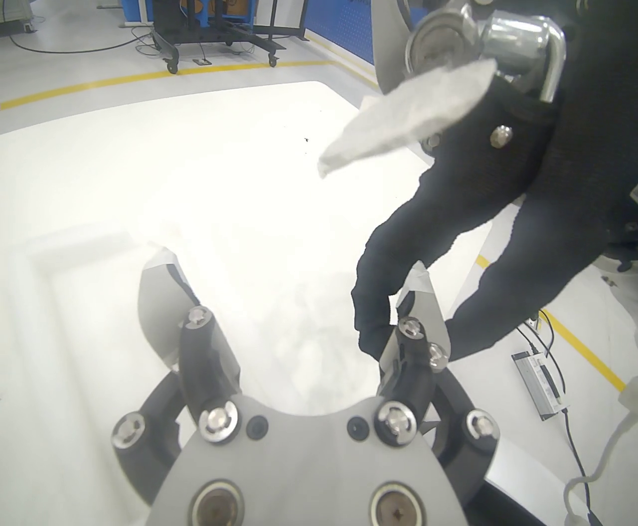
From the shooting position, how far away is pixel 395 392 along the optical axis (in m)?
0.07

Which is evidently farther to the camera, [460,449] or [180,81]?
[180,81]

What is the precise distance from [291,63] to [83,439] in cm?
315.7

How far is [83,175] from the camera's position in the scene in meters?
0.29

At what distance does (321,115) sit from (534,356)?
4.498ft

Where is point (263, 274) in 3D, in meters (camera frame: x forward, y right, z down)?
(0.294, -0.056, 0.014)

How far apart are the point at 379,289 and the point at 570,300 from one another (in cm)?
226.5

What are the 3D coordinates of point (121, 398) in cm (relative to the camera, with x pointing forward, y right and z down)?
(18.0, -15.0, 10.8)

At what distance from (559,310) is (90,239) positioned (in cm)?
217.4

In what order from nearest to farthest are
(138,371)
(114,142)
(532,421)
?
(138,371) → (114,142) → (532,421)

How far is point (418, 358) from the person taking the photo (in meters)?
0.08

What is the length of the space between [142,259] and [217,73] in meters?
2.33

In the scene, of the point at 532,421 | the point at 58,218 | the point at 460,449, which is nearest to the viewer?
the point at 460,449

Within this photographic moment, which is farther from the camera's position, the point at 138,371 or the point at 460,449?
the point at 138,371

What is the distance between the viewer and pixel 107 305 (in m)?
0.21

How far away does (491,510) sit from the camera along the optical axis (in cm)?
44.6

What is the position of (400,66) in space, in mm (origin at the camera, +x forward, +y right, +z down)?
(83, 33, -71)

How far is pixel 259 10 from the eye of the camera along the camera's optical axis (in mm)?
2317

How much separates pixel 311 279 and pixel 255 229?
0.10m

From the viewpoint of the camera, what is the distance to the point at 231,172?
1.207 feet

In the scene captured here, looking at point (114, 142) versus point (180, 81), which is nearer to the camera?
point (114, 142)

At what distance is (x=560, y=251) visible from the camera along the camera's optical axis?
0.215ft

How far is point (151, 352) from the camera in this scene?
0.667 ft
